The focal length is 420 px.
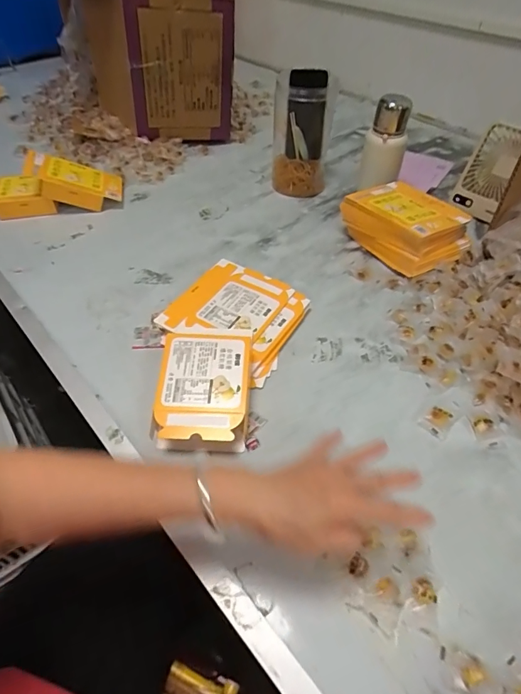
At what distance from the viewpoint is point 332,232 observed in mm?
773

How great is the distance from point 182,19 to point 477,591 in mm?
1048

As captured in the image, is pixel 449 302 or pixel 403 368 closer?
pixel 403 368

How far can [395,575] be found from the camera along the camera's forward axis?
392mm

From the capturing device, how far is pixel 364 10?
115.5 centimetres

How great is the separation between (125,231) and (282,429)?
0.509 m

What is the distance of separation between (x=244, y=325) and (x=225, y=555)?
291 mm

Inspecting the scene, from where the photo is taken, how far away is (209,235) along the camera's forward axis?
0.777 meters

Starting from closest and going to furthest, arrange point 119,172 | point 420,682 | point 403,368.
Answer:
point 420,682 < point 403,368 < point 119,172

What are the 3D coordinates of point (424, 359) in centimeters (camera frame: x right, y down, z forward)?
(21.9, 1.6, 55.4)

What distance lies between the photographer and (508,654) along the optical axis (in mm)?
350

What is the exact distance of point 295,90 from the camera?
758 millimetres

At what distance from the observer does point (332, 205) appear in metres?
0.843

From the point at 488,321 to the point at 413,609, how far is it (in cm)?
38.9

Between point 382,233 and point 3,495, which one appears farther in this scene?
point 382,233

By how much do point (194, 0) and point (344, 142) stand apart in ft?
1.470

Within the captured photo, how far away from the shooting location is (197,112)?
3.120 feet

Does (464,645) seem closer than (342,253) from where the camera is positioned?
Yes

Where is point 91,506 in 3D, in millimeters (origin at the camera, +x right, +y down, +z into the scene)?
(-126, 119, 310)

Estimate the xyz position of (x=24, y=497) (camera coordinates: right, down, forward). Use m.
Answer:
(-0.168, 0.107, 0.295)

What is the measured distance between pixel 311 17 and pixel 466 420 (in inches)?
50.86

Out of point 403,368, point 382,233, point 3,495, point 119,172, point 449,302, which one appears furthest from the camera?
point 119,172

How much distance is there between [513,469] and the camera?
1.524 ft
